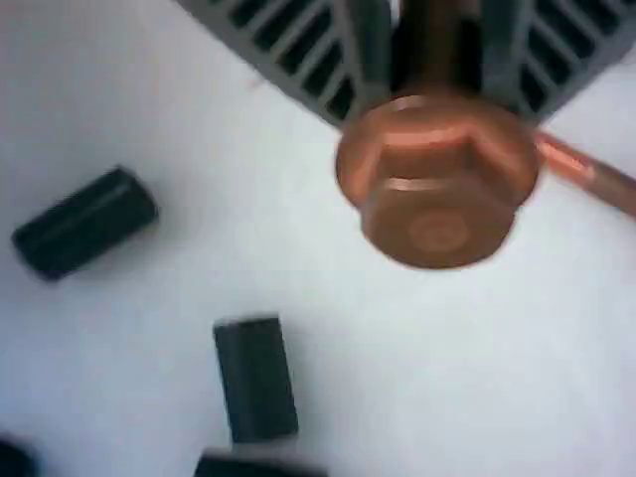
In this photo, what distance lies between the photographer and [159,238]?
27.0 centimetres

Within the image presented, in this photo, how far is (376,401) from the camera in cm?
28.2

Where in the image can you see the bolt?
[431, 184]

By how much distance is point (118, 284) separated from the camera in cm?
27.2

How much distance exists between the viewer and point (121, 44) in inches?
10.04

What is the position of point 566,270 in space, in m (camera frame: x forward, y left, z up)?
(0.273, -0.156, -0.023)

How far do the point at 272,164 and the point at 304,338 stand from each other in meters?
0.107

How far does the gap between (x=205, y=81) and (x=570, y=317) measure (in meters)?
0.259

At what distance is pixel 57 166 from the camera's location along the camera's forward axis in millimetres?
263

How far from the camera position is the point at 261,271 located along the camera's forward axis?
0.896 feet

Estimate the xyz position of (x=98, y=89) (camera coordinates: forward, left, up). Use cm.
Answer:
(25.7, 11.8, 8.1)

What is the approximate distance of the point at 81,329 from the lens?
276mm

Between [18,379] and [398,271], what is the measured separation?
243 mm

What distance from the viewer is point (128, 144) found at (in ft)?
0.856

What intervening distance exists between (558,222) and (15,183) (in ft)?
1.049
